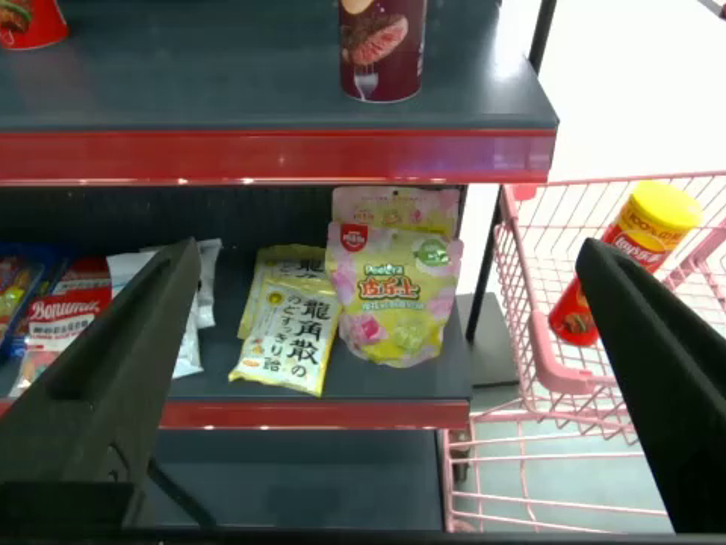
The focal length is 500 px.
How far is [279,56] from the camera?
0.463 meters

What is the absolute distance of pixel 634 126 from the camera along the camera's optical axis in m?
2.163

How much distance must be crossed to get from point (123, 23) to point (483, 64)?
1.280 feet

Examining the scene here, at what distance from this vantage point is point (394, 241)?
62.2cm

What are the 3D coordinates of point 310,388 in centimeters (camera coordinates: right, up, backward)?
(-7.2, -15.7, -67.3)

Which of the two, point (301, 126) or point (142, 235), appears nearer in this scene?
point (301, 126)

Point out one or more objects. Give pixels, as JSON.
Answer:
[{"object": "pink cart", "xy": [530, 356]}]

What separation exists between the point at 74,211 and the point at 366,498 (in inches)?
29.08

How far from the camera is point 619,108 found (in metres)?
2.262

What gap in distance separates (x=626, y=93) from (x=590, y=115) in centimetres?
29.8

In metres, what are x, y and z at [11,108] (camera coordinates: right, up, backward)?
(-0.289, 0.135, -0.396)

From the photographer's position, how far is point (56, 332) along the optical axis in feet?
2.297

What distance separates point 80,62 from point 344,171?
0.292 m

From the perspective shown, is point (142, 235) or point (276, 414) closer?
point (276, 414)

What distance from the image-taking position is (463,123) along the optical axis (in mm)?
371

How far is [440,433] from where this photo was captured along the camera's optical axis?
1.050m

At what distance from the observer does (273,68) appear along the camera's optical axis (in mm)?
444

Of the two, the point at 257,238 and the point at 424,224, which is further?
the point at 257,238
